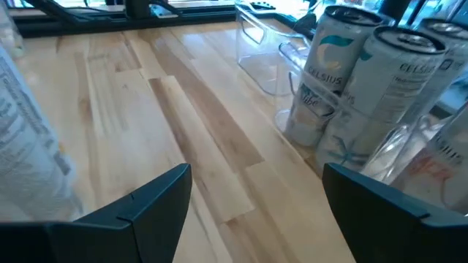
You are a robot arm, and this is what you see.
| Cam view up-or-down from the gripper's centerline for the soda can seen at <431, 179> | down |
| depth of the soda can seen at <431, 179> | 19 centimeters |
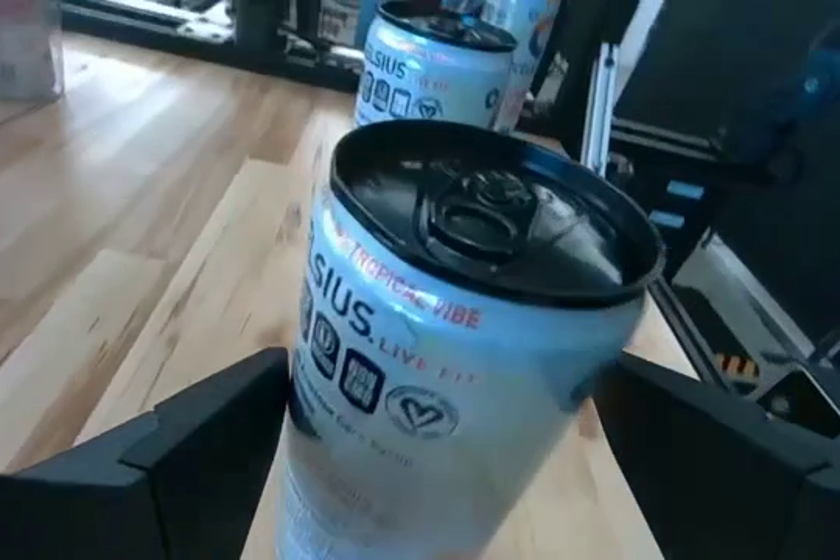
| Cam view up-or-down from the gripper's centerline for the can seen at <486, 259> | up |
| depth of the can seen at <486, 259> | 7 centimeters |
